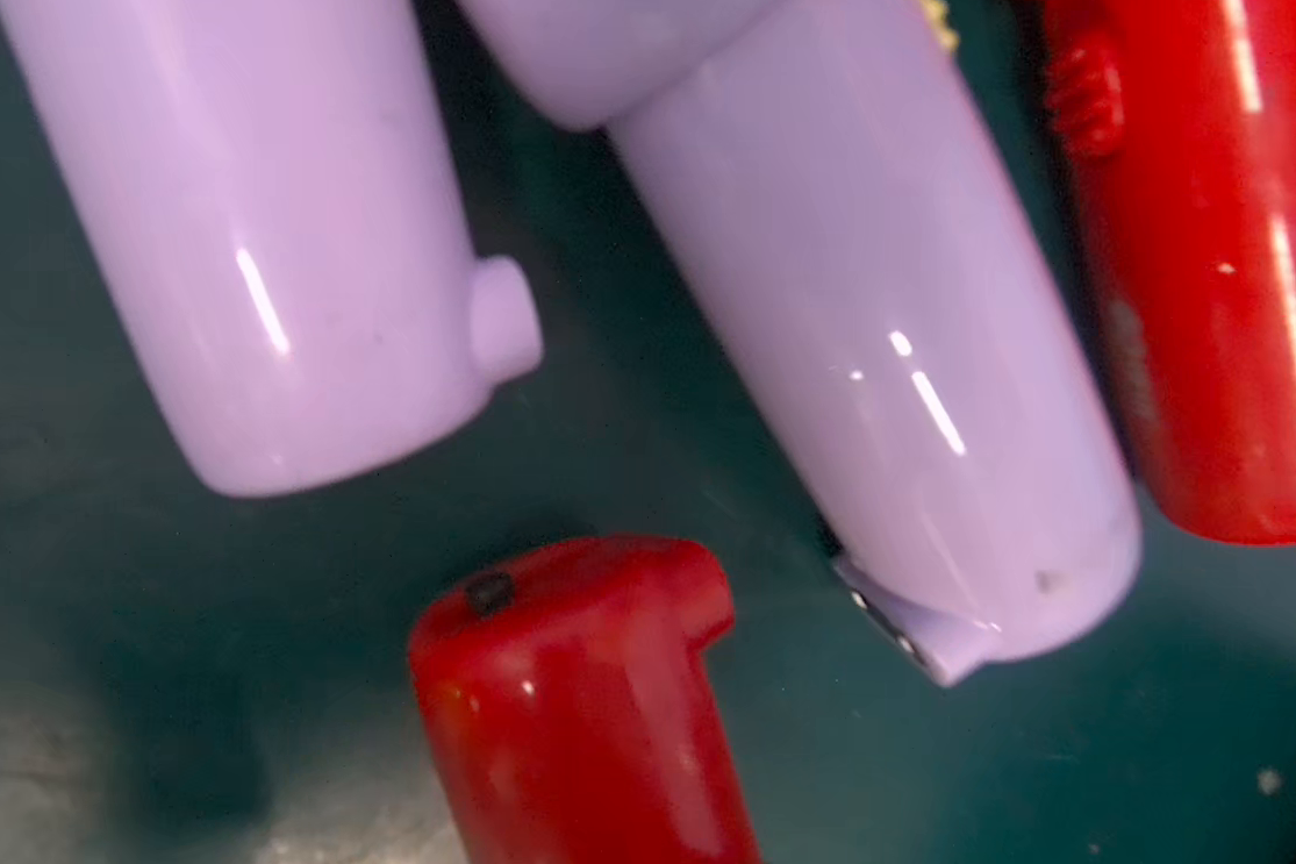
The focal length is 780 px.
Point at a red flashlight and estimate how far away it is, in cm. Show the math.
Pixel: (585, 766)
Endpoints: (470, 859), (747, 815)
Span in the image = √((747 - 470)² + (859 - 815)²) = 280 px
Real span ≈ 3.3 cm
Depth = focal length · real span / span in the image = 780 · 3.3 / 280 = 9.2 cm
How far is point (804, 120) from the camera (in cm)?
7.7
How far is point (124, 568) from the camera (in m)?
0.099
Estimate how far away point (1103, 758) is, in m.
0.152
